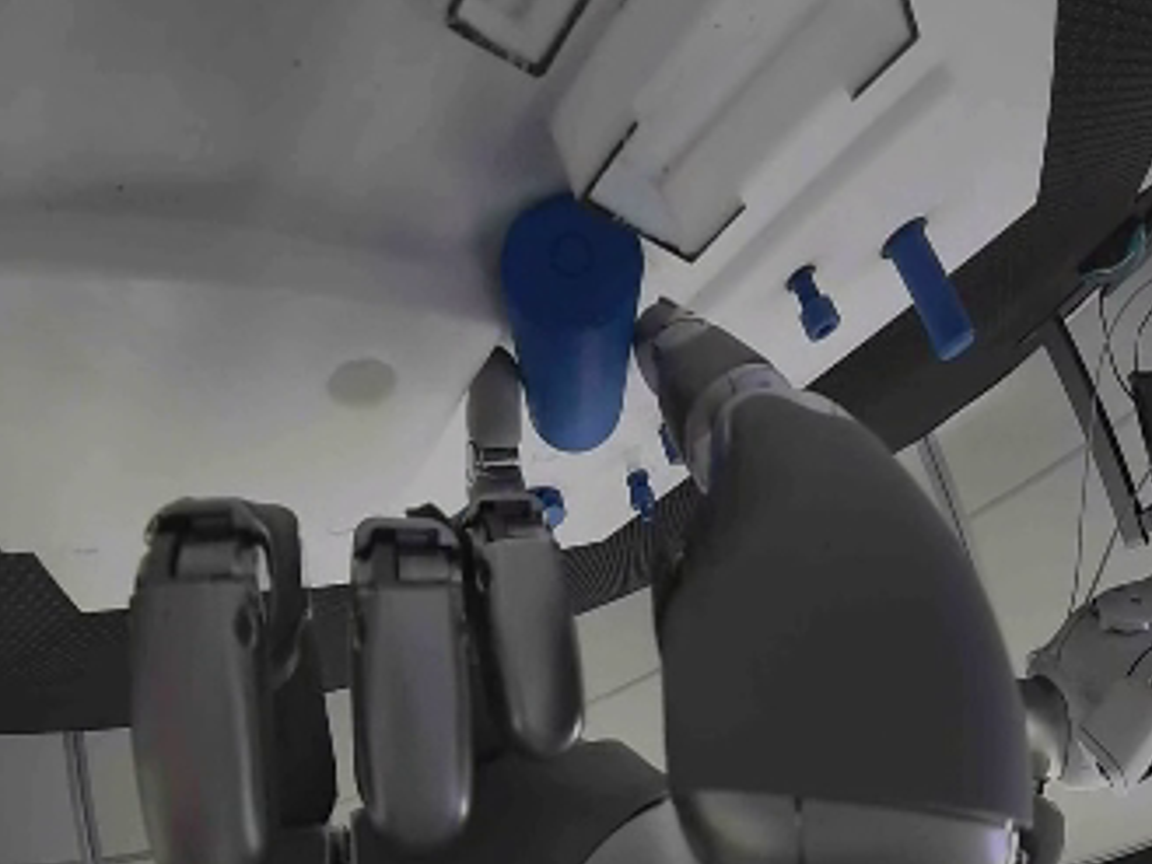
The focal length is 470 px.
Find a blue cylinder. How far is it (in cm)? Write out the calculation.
Position in the image: (929, 285)
Opposite edges: (900, 231), (958, 351)
Apparent size = sqrt((958 - 900)**2 + (351 - 231)**2) = 133 px
True size ~ 4.3 cm
Distance from the camera = focal length * true size / apparent size = 470 * 4.3 / 133 = 15.2 cm
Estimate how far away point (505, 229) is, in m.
0.11
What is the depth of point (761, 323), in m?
0.18
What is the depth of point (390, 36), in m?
0.06
